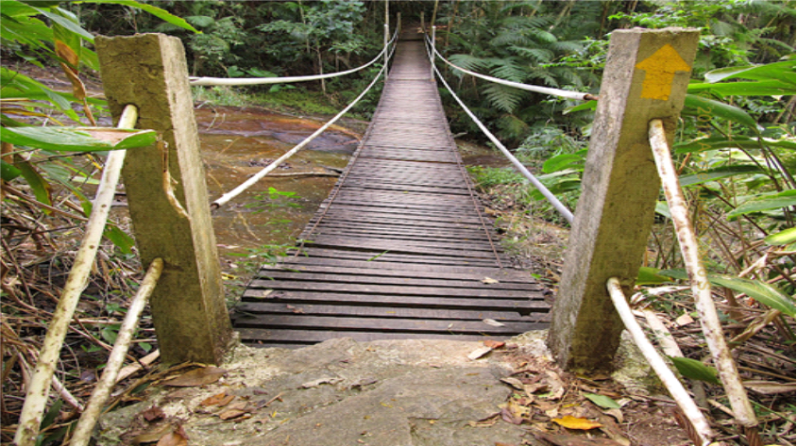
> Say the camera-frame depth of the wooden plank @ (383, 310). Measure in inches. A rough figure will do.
Maybe 70 in.
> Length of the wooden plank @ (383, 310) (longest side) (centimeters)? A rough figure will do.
That's around 103 cm.
